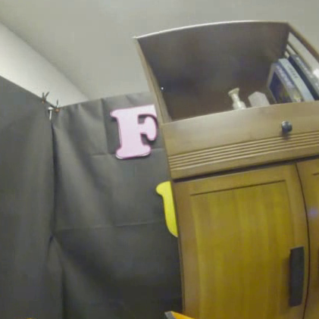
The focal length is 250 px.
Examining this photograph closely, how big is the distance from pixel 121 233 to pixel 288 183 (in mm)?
715

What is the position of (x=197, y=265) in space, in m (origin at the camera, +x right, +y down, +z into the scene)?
(0.080, 0.213, 0.403)

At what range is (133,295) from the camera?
84.0 cm

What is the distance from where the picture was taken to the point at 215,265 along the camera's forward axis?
1.312ft

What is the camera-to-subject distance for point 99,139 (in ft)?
3.64

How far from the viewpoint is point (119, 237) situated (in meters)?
0.93

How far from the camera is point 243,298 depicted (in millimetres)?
382

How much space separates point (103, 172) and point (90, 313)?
28.84 inches

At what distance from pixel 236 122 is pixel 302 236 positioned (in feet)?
0.93

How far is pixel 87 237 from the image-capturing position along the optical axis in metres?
0.94

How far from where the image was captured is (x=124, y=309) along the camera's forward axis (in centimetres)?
82.1

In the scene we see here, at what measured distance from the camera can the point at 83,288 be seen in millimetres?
866

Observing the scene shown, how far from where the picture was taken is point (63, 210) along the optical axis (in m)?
1.00

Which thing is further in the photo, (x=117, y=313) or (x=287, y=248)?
(x=117, y=313)

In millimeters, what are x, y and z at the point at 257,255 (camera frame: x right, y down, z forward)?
(198, 191, 403)

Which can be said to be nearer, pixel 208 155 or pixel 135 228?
pixel 208 155

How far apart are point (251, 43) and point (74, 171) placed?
97.0 cm

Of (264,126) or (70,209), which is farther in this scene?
(70,209)

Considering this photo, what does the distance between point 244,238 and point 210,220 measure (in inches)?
2.97

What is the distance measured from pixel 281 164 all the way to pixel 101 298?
90.5 centimetres

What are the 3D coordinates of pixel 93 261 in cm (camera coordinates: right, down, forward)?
(-26.3, 48.5, 90.3)
